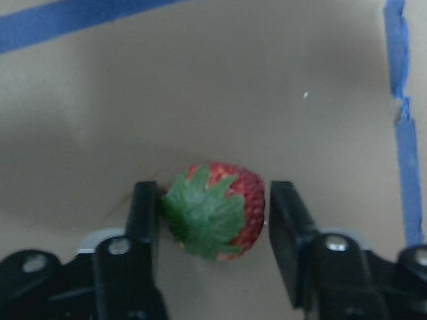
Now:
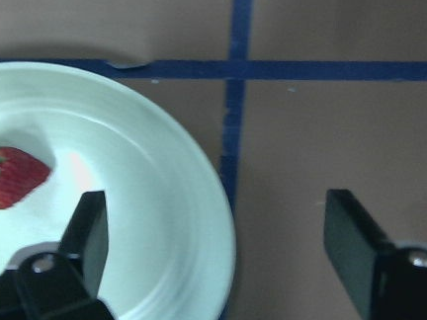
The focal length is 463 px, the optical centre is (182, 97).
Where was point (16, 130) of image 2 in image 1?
out of view
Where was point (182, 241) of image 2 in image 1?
out of view
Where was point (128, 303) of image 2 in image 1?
out of view
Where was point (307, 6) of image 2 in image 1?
out of view
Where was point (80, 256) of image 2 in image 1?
on the gripper
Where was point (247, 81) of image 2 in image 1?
out of view
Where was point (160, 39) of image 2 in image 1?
out of view
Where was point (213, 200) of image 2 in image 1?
out of view
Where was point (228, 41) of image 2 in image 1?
out of view
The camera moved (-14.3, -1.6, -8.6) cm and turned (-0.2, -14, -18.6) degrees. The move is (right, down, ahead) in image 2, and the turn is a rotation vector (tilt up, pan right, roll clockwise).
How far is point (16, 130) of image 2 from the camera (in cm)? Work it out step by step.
Same point in image 1: out of view, so can't triangulate
Depth ≈ 23.0 cm
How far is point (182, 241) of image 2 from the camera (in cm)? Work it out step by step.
Same point in image 1: out of view, so can't triangulate
Depth ≈ 24.3 cm
